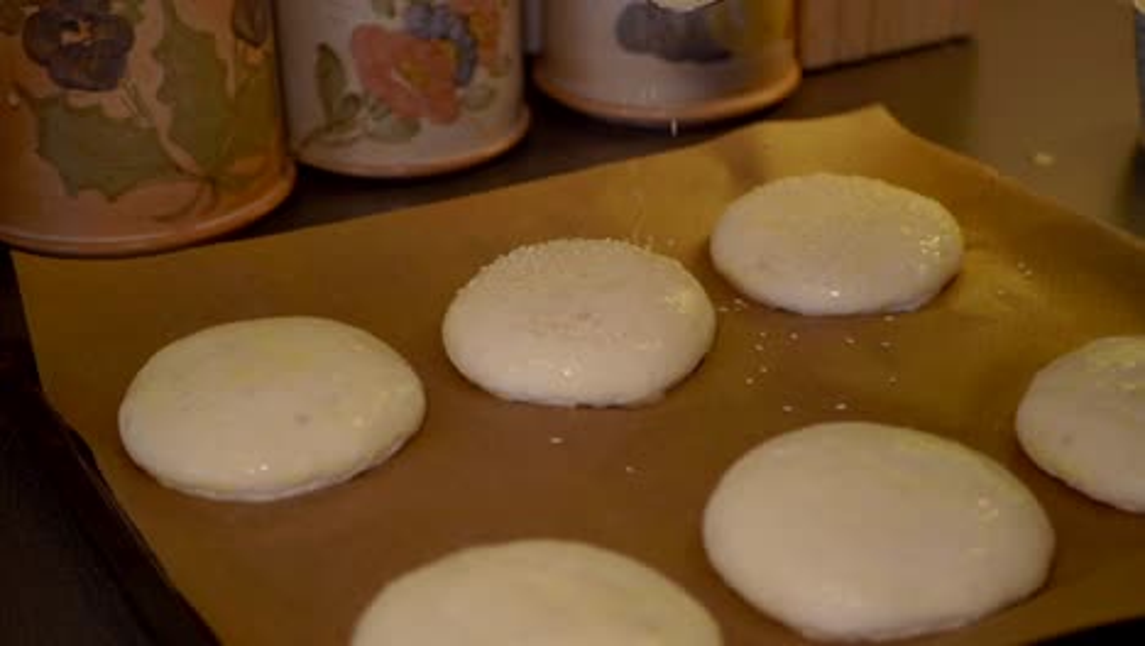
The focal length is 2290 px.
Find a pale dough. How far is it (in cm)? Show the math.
Location: (874, 532)
Opposite edges: (705, 522), (1053, 544)
Apparent span = sqrt((1053 - 705)^2 + (544 - 522)^2) = 349 px
Actual span ≈ 10.6 cm
Depth = focal length * actual span / apparent span = 2290 * 10.6 / 349 = 69.6 cm
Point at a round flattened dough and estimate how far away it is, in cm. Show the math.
Location: (270, 407)
Opposite edges: (121, 424), (422, 390)
Apparent span = sqrt((422 - 121)^2 + (424 - 390)^2) = 303 px
Actual span ≈ 10.0 cm
Depth = focal length * actual span / apparent span = 2290 * 10.0 / 303 = 75.6 cm
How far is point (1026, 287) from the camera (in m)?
0.847
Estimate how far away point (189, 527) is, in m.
0.723
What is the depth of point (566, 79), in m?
0.988
